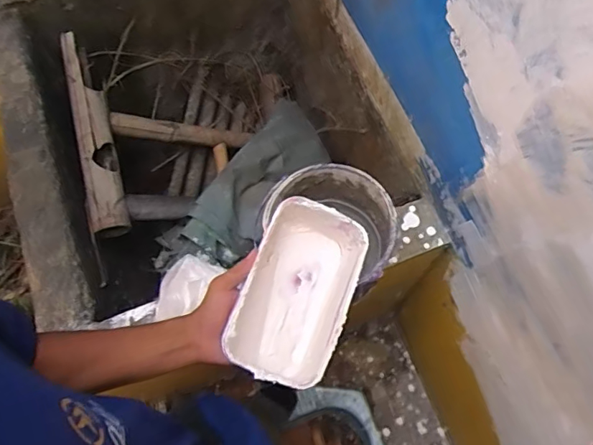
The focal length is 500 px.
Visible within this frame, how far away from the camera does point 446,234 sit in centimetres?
87.2

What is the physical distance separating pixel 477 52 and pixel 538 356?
17.74 inches

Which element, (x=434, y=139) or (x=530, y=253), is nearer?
(x=530, y=253)

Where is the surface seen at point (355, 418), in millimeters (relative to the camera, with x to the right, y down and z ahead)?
(172, 570, 1465)

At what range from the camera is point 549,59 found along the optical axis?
1.551 ft

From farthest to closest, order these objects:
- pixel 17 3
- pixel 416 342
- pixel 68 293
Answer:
pixel 416 342
pixel 17 3
pixel 68 293

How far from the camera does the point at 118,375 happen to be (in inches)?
20.80

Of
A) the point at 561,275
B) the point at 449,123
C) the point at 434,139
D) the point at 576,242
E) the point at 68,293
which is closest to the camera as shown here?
the point at 576,242

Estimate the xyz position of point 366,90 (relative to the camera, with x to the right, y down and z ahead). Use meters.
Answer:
(0.143, -0.270, 1.030)

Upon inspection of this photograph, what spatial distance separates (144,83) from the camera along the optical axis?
146.1cm

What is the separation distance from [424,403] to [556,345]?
0.875 m

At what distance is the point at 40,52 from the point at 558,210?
3.907 ft

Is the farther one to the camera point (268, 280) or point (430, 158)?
point (430, 158)

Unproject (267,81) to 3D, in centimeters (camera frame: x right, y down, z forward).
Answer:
(-9.5, -45.9, 164.1)

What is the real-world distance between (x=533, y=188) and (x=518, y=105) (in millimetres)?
97

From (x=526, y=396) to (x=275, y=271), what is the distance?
0.525m

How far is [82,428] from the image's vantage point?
0.328 meters

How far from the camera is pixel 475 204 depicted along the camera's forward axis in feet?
2.420

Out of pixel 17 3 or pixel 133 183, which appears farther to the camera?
pixel 133 183

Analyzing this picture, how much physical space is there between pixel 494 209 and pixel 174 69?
3.390 ft

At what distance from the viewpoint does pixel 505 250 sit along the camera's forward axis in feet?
2.317

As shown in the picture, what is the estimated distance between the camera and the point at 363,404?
1470 millimetres

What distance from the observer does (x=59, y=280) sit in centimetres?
90.0
